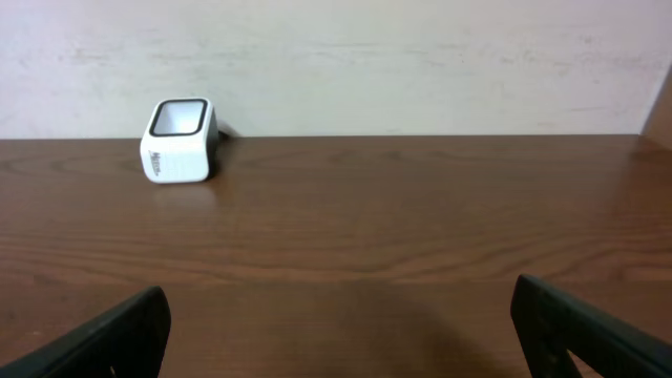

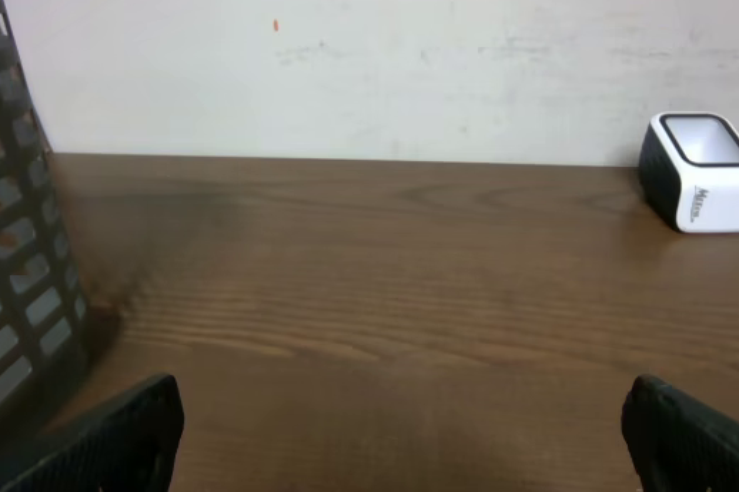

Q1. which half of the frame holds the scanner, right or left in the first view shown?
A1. left

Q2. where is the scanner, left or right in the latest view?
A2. right

